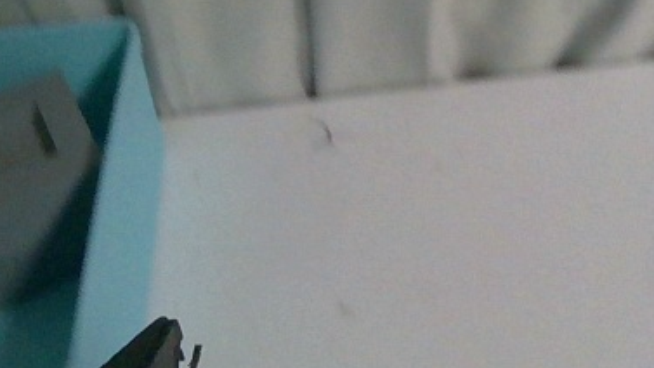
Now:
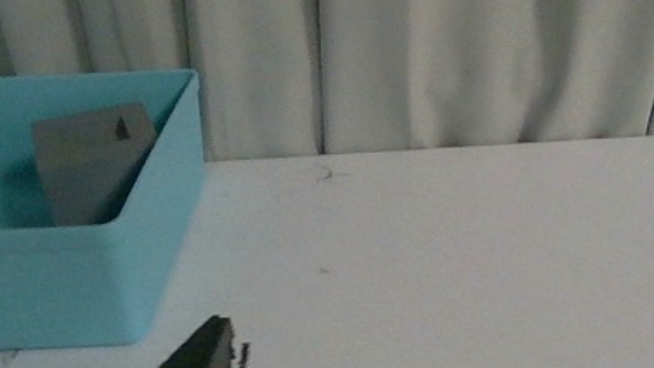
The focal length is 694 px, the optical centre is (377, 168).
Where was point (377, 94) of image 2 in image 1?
[386, 27]
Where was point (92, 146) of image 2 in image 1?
[2, 174]
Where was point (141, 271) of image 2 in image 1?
out of view
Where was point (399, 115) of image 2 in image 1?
[415, 49]
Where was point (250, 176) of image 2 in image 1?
[223, 142]
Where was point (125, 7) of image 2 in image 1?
out of view
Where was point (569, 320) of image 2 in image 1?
out of view
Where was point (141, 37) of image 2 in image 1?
out of view
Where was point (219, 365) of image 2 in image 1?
on the gripper
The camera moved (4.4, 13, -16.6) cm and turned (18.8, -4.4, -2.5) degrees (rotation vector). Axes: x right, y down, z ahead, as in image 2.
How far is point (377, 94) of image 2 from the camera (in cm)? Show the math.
Same point in image 1: (386, 27)
Lens distortion: small
Corrected for the turn = (386, 27) rotated by (-18.8, 4.4, 2.5) degrees = (441, 259)
Parallax in y = 259 − 94 = 165 px
Pixels from centre = 259 − 168 = 91 px
Depth = (focal length × move down − pixels from centre × move ahead) ÷ parallax = (694 × 13 − 91 × (-16.6)) ÷ 165 = (9022 − (-1510.6)) ÷ 165 = 10532.6 ÷ 165 = 63.8 cm
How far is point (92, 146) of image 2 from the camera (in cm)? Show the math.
Same point in image 1: (2, 174)
Lens distortion: small
Corrected for the turn = (2, 174) rotated by (-18.8, 4.4, 2.5) degrees = (46, 390)
Parallax in y = 390 − 146 = 244 px
Pixels from centre = 390 − 168 = 222 px
Depth = (focal length × move down − pixels from centre × move ahead) ÷ parallax = (694 × 13 − 222 × (-16.6)) ÷ 244 = (9022 − (-3685.2)) ÷ 244 = 12707.2 ÷ 244 = 52.1 cm
